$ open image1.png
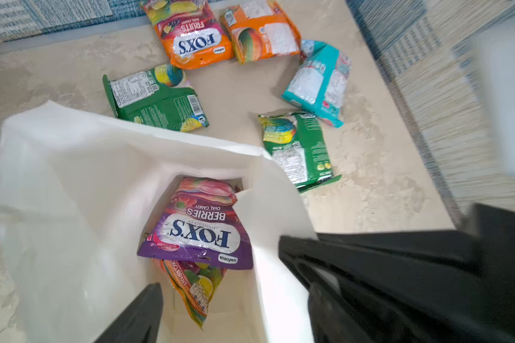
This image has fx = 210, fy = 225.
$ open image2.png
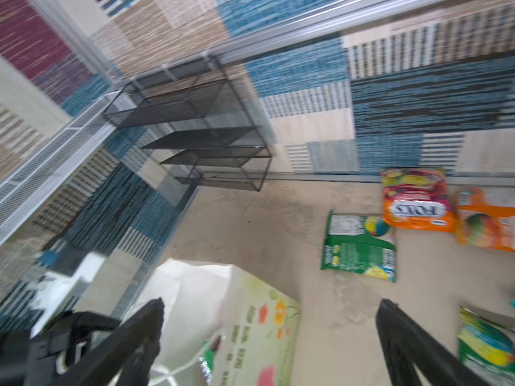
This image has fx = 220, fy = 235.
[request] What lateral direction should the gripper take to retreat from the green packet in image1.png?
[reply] Right
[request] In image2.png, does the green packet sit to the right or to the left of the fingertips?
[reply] Right
